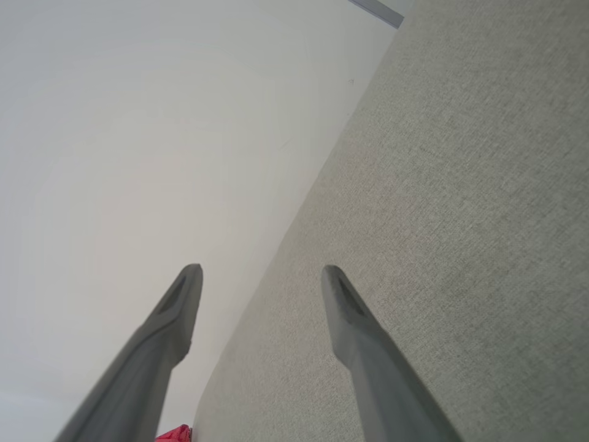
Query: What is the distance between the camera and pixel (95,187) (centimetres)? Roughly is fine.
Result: 57 centimetres
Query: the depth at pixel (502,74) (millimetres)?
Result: 189 millimetres
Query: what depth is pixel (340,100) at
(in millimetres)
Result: 573 millimetres
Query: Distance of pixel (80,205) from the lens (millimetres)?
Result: 579 millimetres
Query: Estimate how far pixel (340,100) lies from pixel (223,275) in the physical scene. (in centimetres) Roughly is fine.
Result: 47 centimetres
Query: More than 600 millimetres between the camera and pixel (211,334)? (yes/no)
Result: yes
